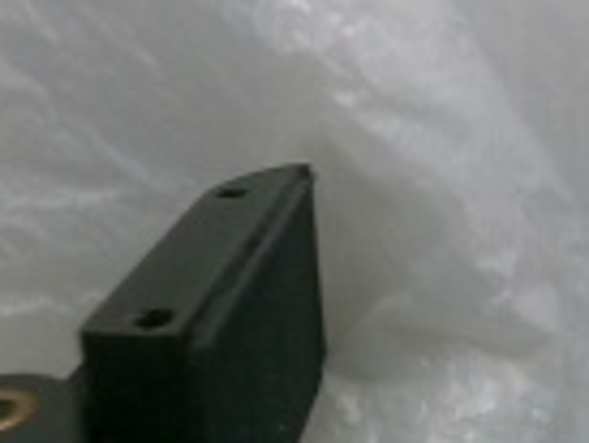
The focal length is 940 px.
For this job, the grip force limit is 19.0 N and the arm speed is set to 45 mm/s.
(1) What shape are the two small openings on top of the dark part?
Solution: They look round, and appear oval because of the viewing angle.
(2) Of the spot at (96, 139) and the spot at (582, 307), which is a longer way from the camera?
Solution: the spot at (96, 139)
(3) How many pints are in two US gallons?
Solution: 16 pints
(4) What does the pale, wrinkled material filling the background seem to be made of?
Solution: It seems to be made of thin, cloudy plastic.
(5) Need the farther of the spot at (582, 350) and the spot at (169, 333) from the camera.
Solution: the spot at (582, 350)
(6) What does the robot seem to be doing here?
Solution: It seems to be moving its gripper close to a sheet or bag of crinkled plastic, perhaps to handle it.
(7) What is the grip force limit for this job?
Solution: The grip force limit is 19.0 N.
